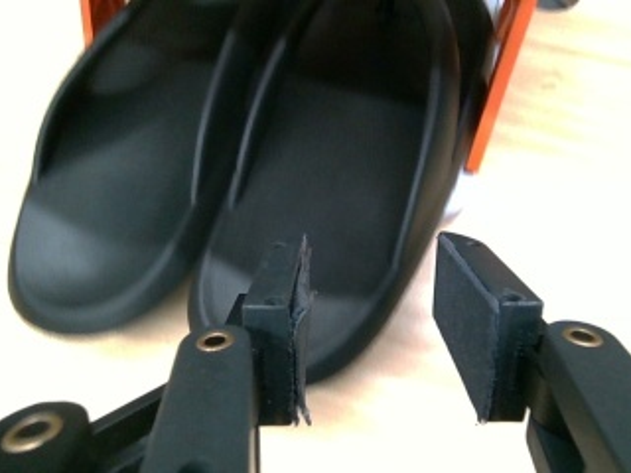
Query: Is the spot at x=75, y=166 nearer to the camera than the spot at x=594, y=52, or the other way round?
Result: spot at x=75, y=166
Query: In this photo, does the spot at x=273, y=383 lie less than 3.5 cm from the point the shot was taken from?
Result: no
Query: What distance is the spot at x=18, y=351 from the camera at? Measure in centimeters. Leave out the unit.
Result: 21.3
